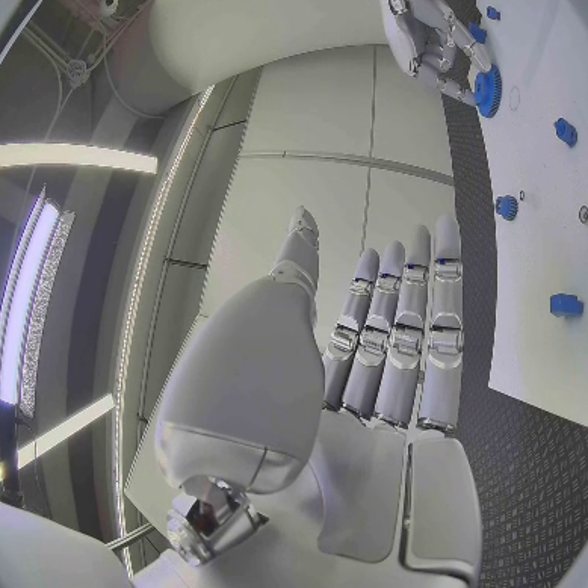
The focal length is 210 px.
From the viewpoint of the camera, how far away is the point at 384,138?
992 millimetres

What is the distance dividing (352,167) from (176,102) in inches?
67.10

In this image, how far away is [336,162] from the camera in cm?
109.9

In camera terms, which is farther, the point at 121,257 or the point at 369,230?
the point at 121,257

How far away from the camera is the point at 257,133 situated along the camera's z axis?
127.6 cm

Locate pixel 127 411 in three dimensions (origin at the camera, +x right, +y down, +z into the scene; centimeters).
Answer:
(-175.5, 100.1, 163.2)

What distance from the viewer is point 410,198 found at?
956 mm

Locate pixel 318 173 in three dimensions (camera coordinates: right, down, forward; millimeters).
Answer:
(141, -571, 1131)

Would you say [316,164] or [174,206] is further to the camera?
[174,206]

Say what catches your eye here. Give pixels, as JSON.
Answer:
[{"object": "gear", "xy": [485, 88]}]

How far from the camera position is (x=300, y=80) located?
1178mm

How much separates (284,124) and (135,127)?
1718 millimetres

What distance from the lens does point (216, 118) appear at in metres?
2.085

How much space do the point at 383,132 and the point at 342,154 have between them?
10.78 inches

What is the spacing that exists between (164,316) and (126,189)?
4.036ft

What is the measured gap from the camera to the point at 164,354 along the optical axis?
1.994m

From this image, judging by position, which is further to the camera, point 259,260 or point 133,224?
point 133,224

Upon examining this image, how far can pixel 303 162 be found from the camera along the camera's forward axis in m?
1.163
